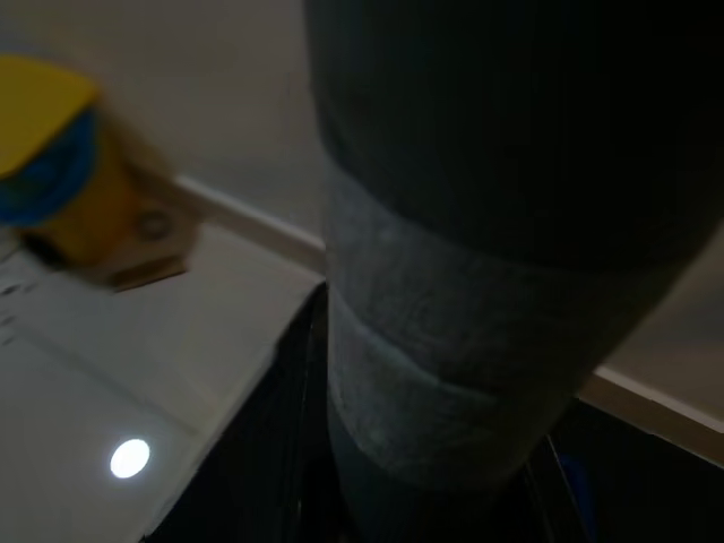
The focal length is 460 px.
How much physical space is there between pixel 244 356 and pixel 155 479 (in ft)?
0.712

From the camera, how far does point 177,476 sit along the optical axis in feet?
2.186

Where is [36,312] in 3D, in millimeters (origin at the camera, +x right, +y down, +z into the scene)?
(-574, 75, 793)

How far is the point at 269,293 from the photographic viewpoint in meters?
0.830

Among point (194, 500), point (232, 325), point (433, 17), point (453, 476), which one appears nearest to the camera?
point (433, 17)

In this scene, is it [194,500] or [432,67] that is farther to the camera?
[194,500]

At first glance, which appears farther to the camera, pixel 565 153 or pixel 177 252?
pixel 177 252

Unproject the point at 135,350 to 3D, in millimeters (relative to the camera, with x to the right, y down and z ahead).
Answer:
(-388, 135, 768)

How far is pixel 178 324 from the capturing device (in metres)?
0.793

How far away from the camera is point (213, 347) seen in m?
0.774

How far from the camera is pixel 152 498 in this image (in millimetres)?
649

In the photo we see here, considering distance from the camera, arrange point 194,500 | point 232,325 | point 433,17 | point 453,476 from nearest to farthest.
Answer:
point 433,17
point 453,476
point 194,500
point 232,325

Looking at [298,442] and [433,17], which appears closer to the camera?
[433,17]

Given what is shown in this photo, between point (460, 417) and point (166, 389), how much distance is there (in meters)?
0.784

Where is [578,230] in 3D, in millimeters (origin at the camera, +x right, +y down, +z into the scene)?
(17, -3, 36)

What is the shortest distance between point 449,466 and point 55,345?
897mm

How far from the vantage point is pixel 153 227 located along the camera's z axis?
89.1cm

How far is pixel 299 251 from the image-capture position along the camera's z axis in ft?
2.692

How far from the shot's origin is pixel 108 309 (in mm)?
803

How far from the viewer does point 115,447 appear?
0.687 metres

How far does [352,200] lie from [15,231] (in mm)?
985

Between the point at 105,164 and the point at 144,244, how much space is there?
166mm
